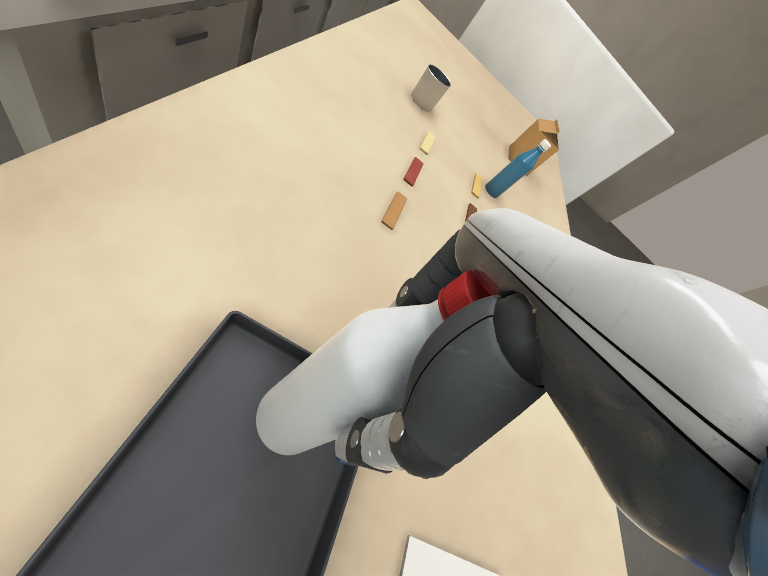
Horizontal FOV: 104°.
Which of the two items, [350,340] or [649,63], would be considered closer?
[350,340]

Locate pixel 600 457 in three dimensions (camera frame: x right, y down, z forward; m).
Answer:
(0.052, 0.041, 0.073)

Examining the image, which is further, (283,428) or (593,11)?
(593,11)

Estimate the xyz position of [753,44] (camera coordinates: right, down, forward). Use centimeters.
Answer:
(390.8, -257.6, 317.9)

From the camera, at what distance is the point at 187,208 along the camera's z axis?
41.6 cm

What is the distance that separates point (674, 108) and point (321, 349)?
554.5cm

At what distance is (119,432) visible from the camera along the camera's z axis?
0.933ft

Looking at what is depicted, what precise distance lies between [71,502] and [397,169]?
29.20 inches

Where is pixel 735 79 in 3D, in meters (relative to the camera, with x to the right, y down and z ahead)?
(3.972, -2.356, 3.397)

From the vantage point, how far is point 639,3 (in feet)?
10.524

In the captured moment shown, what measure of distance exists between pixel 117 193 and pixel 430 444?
0.473 m

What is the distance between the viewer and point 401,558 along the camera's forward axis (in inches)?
14.33

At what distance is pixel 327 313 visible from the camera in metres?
0.459

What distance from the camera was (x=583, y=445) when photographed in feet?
0.257

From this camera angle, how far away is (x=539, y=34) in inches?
63.10

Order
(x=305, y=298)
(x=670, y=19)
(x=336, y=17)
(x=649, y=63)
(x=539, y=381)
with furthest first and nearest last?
(x=649, y=63) > (x=670, y=19) > (x=336, y=17) > (x=305, y=298) > (x=539, y=381)

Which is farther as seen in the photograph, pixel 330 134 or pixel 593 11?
pixel 593 11

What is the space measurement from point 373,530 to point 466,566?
0.146 m

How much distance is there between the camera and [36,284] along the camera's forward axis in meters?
0.299

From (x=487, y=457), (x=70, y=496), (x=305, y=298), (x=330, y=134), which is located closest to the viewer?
(x=70, y=496)

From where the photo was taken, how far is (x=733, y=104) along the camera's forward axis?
3544 millimetres

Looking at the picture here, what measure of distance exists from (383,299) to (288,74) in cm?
56.4

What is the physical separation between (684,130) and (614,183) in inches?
35.07
